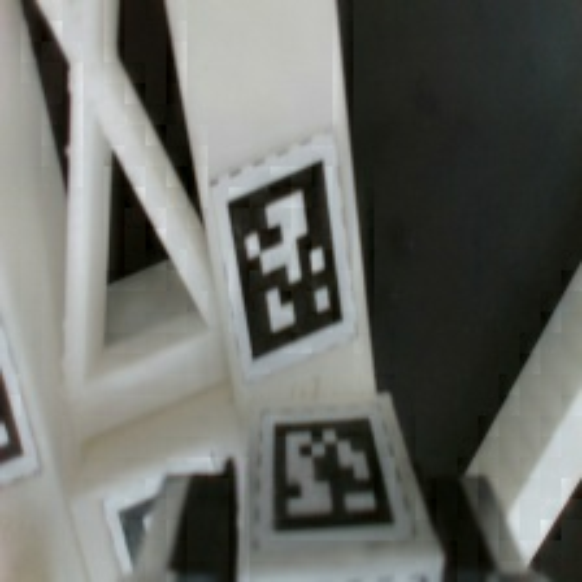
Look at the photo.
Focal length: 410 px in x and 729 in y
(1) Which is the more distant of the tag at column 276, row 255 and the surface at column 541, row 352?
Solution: surface at column 541, row 352
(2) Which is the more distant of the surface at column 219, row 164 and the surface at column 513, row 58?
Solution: surface at column 513, row 58
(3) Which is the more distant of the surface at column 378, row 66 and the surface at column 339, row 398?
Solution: surface at column 378, row 66
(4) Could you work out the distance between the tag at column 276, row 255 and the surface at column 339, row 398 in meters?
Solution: 0.025
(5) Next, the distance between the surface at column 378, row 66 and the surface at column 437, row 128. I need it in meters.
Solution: 0.031
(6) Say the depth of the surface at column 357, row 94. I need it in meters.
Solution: 0.175
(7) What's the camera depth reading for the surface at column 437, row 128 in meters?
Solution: 0.180
